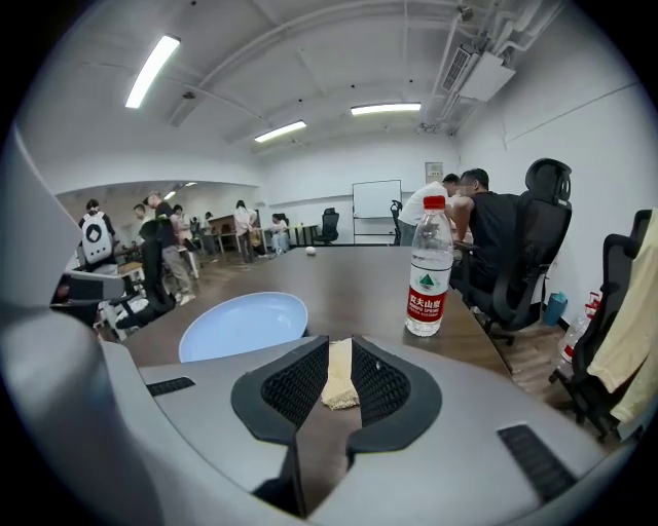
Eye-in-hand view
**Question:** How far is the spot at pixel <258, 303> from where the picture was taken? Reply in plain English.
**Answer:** Approximately 1.2 ft.

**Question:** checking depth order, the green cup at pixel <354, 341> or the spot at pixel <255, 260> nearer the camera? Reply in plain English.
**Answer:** The camera can't see the green cup from here.

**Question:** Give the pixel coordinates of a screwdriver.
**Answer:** There isn't a screwdriver in this view.

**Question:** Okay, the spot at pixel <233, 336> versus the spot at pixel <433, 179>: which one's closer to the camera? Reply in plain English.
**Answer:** The spot at pixel <233, 336>, it seems.

